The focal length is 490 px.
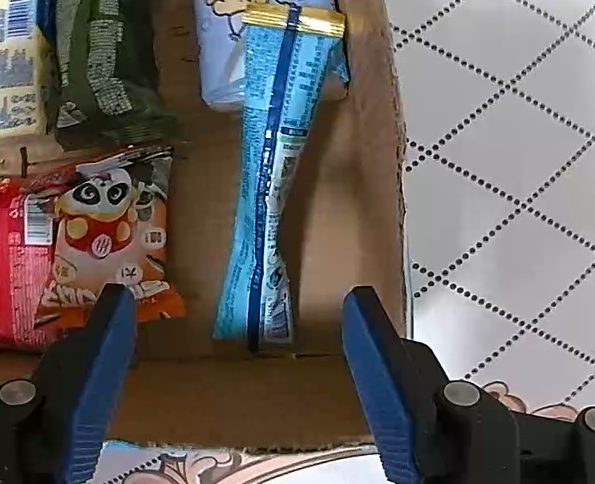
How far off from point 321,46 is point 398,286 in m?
0.105

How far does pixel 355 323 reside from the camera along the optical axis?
0.367ft

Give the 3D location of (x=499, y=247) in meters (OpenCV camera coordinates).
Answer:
(0.109, 0.006, 0.251)

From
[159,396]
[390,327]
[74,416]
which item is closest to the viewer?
[74,416]

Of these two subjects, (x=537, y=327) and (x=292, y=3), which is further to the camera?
(x=537, y=327)

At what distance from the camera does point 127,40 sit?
0.220 m

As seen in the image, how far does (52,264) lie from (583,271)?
285 mm

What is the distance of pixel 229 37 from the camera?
0.691 ft

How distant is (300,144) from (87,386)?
0.473 feet

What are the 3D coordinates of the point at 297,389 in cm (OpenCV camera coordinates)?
(0.1, 6.1, 19.8)

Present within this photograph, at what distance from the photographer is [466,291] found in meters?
0.253

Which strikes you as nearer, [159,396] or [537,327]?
[159,396]

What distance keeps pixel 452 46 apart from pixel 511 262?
121 mm

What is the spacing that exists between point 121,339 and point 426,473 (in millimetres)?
69

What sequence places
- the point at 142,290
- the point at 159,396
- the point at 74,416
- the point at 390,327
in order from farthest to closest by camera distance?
the point at 142,290
the point at 159,396
the point at 390,327
the point at 74,416

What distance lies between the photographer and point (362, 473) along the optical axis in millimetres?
259

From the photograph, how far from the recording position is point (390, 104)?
0.148m

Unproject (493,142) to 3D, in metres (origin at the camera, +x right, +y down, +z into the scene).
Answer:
(0.107, -0.050, 0.250)

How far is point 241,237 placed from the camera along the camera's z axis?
23.0 centimetres

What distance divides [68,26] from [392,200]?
0.184 m

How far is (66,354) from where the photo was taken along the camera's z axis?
0.089 metres

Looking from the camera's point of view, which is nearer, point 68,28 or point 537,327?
point 68,28

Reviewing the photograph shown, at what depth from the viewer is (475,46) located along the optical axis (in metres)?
0.249
